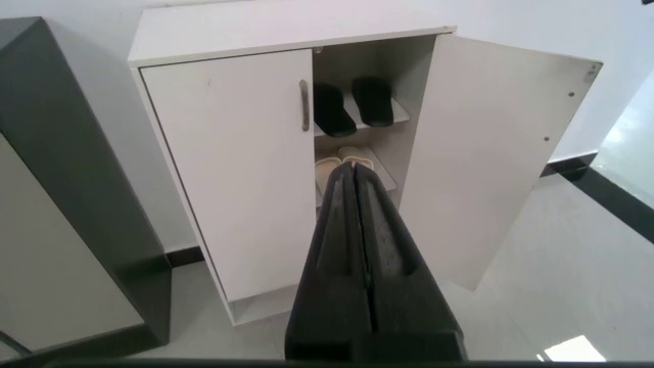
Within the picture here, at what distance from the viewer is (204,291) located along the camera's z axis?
906 millimetres

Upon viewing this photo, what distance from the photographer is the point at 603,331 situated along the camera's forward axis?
81.7cm

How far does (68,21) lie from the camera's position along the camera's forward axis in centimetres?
53.5

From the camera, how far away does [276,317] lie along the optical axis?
2.737ft

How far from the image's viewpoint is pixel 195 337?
81.0cm

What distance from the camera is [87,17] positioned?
0.539 metres

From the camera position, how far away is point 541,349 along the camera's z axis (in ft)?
2.601

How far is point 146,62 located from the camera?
0.392 metres
